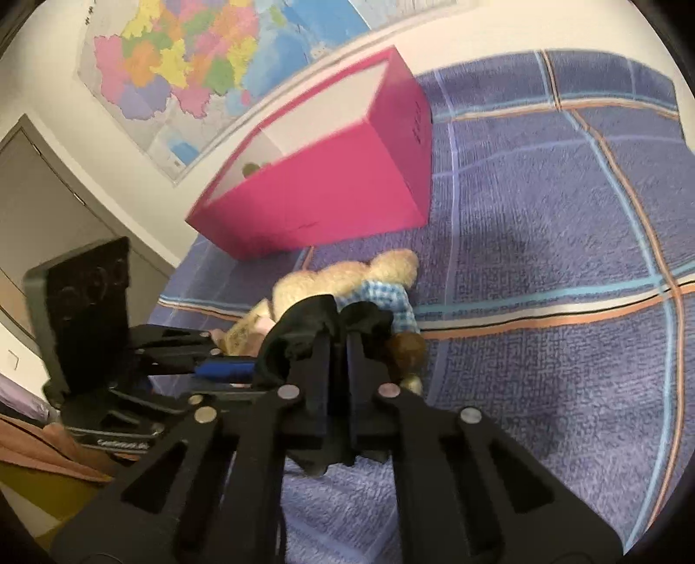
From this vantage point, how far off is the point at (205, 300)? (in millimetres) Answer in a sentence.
The z-distance from the camera to the point at (205, 300) is 376 millimetres.
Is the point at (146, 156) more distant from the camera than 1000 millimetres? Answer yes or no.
No.
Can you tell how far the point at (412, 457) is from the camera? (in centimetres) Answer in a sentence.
The camera is separated from the point at (412, 457) by 5.1 centimetres.
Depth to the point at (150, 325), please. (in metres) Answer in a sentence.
The depth of the point at (150, 325) is 0.176 metres.
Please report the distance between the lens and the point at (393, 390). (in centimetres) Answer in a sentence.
In camera coordinates, the point at (393, 390) has a depth of 7.7 centimetres.
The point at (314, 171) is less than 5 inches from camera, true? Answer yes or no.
No.
